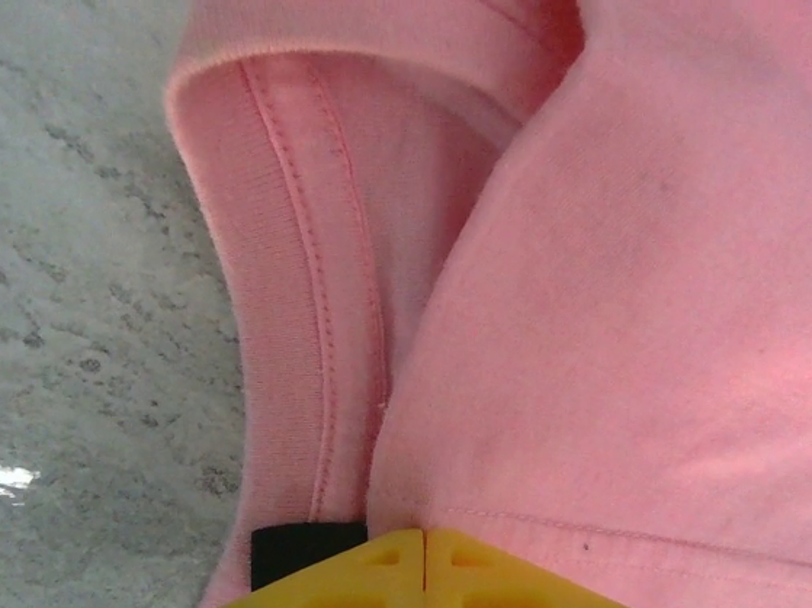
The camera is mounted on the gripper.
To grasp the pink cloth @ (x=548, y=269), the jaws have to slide right.
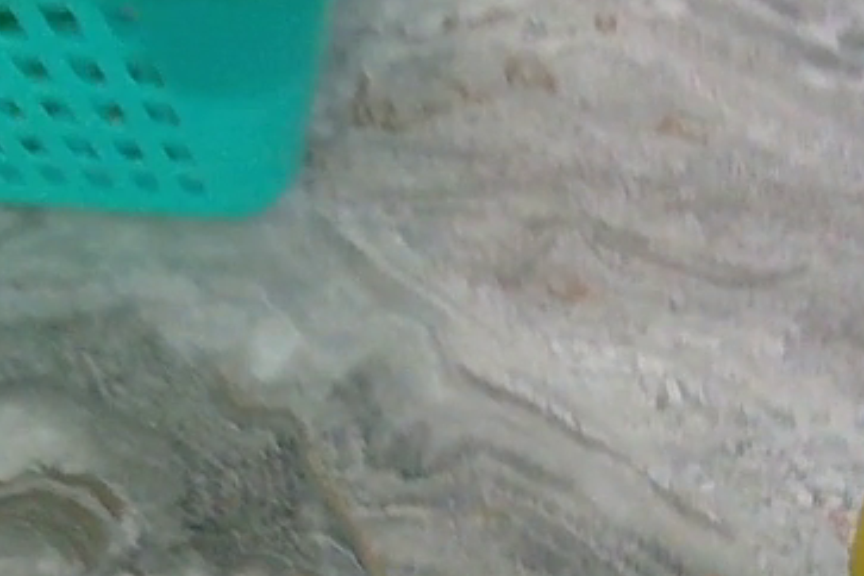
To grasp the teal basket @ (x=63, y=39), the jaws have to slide left.
